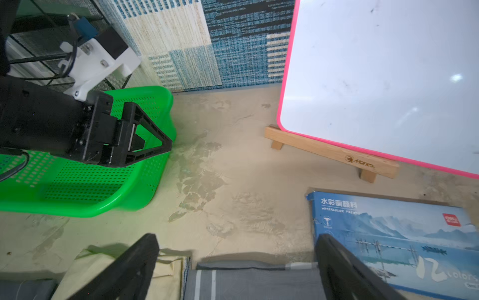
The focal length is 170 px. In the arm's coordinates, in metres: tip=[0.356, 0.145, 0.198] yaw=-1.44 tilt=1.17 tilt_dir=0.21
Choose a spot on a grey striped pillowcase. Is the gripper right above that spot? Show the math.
Grey striped pillowcase: pixel (254, 283)
Going straight down, the gripper lands at: (260, 277)
Gap right in the image ~ -0.008 m
Gap up in the image ~ -0.006 m
Image right, in the arm's axes = (cos(yaw), sin(yaw)) = (cos(-1.44), sin(-1.44)) = (0.130, -0.991)
Image up, in the arm's axes = (-sin(yaw), cos(yaw)) = (0.991, 0.130)
Move = gap right * image right + gap up * image up = -0.008 * (0.130, -0.991) + (-0.006) * (0.991, 0.130) = (-0.007, 0.007) m
Goal = tip + move = (0.356, 0.145) + (-0.007, 0.007) = (0.349, 0.152) m
Distance to move = sqrt((-0.007)**2 + 0.007**2) = 0.010 m
Lined up (within 0.02 m)? 0.010 < 0.02, so yes
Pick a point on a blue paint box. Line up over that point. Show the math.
Blue paint box: pixel (388, 234)
Going straight down, the gripper lands at: (260, 277)
Gap right in the image ~ 0.171 m
Gap up in the image ~ 0.042 m
Image right, in the arm's axes = (cos(yaw), sin(yaw)) = (cos(-1.44), sin(-1.44)) = (0.130, -0.991)
Image up, in the arm's axes = (-sin(yaw), cos(yaw)) = (0.991, 0.130)
Move = gap right * image right + gap up * image up = 0.171 * (0.130, -0.991) + 0.042 * (0.991, 0.130) = (0.064, -0.164) m
Goal = tip + move = (0.356, 0.145) + (0.064, -0.164) = (0.420, -0.019) m
Distance to move = sqrt(0.064**2 + (-0.164)**2) = 0.176 m
Lined up to begin with (within 0.02 m)? 0.176 >= 0.02, so no
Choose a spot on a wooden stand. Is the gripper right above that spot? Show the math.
Wooden stand: pixel (332, 153)
Going straight down, the gripper lands at: (260, 277)
Gap right in the image ~ 0.125 m
Gap up in the image ~ 0.141 m
Image right, in the arm's axes = (cos(yaw), sin(yaw)) = (cos(-1.44), sin(-1.44)) = (0.130, -0.991)
Image up, in the arm's axes = (-sin(yaw), cos(yaw)) = (0.991, 0.130)
Move = gap right * image right + gap up * image up = 0.125 * (0.130, -0.991) + 0.141 * (0.991, 0.130) = (0.156, -0.106) m
Goal = tip + move = (0.356, 0.145) + (0.156, -0.106) = (0.512, 0.039) m
Distance to move = sqrt(0.156**2 + (-0.106)**2) = 0.189 m
Lined up (within 0.02 m)? 0.189 >= 0.02, so no
